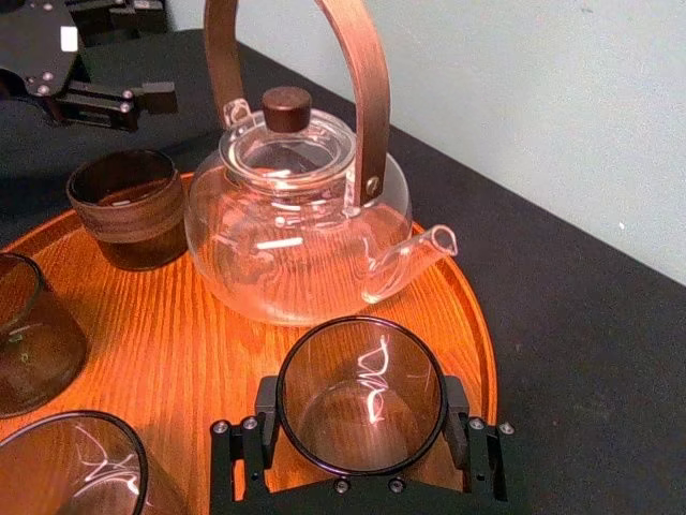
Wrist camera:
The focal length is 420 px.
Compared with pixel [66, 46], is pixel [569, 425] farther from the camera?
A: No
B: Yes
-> A
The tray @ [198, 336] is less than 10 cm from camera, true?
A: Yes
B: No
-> B
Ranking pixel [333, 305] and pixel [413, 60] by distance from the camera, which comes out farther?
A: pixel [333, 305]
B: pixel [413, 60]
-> B
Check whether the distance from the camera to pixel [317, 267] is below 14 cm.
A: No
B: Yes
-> A
